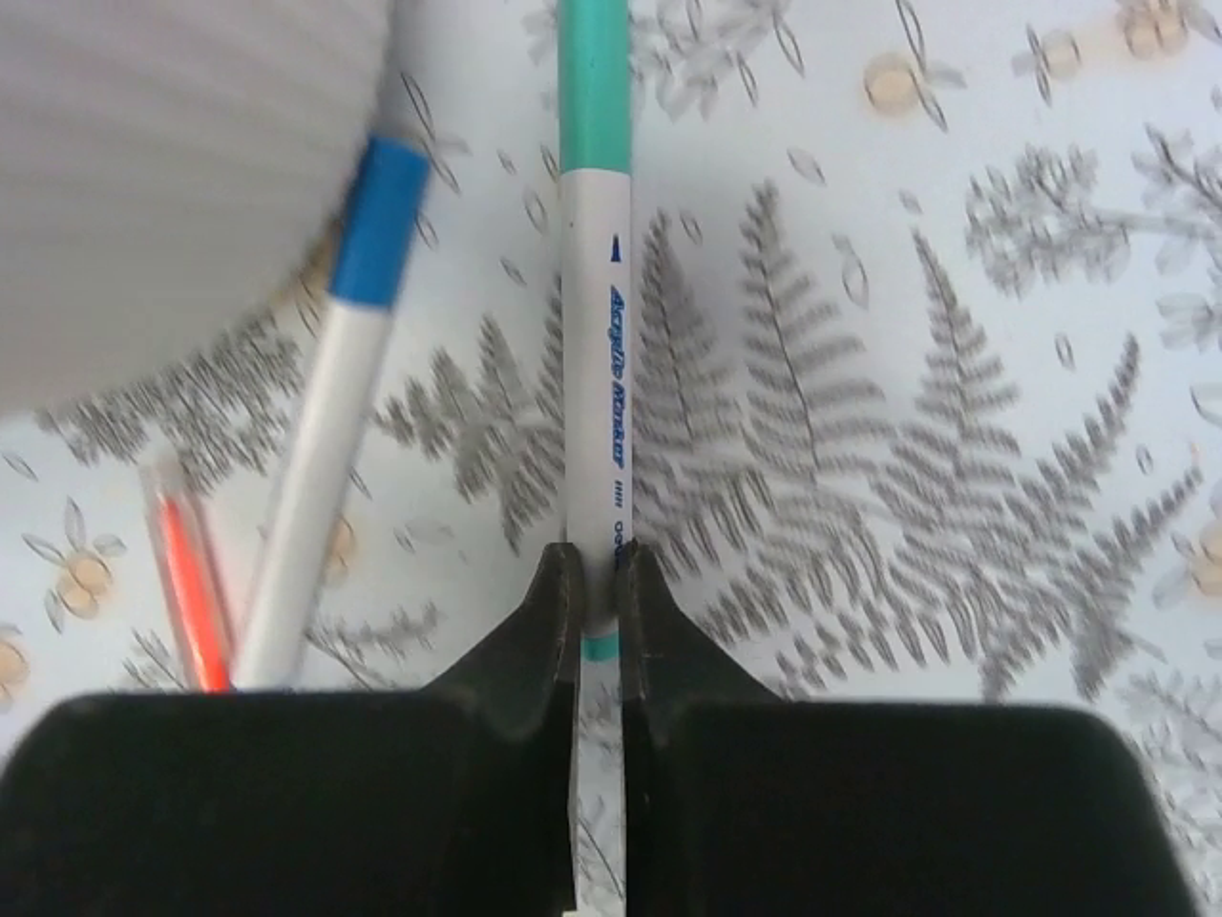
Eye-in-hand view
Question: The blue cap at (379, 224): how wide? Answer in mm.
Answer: 12 millimetres

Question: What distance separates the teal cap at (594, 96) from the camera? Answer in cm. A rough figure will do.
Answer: 13 centimetres

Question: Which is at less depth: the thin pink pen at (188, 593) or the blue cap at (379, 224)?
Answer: the blue cap

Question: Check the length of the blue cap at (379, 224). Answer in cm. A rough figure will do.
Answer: 3 centimetres

